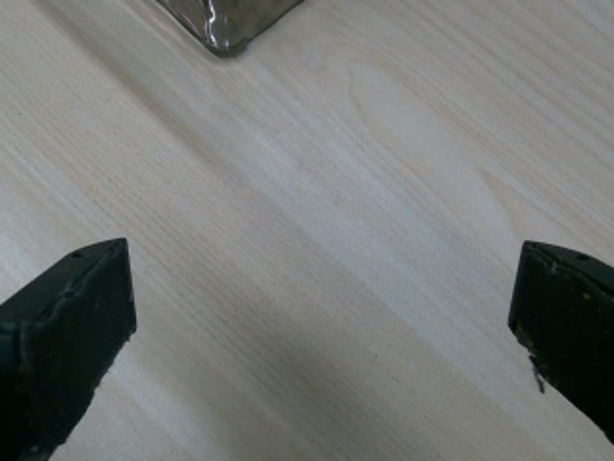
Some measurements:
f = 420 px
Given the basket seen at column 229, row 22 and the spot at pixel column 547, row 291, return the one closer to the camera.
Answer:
The spot at pixel column 547, row 291 sits closer.
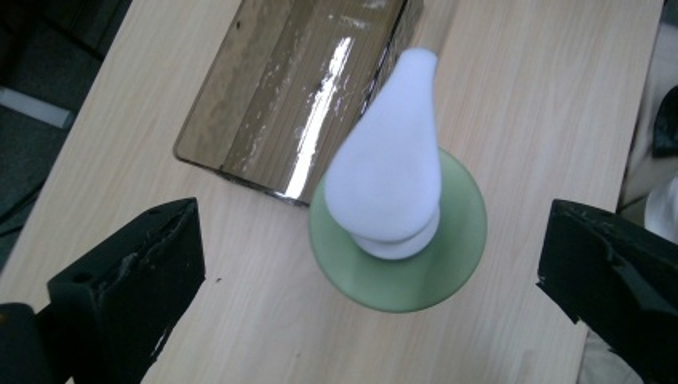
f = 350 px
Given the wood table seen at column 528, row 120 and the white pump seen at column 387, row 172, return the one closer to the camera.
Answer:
The white pump sits closer.
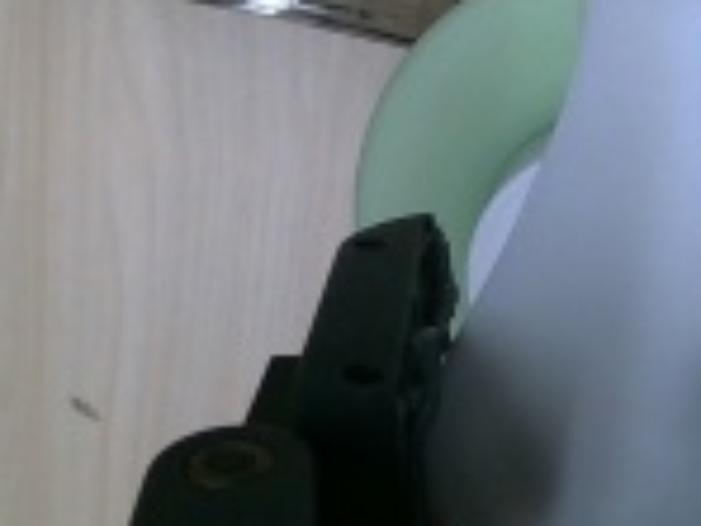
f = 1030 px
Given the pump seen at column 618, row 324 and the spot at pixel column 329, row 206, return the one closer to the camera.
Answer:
The pump seen at column 618, row 324 sits closer.
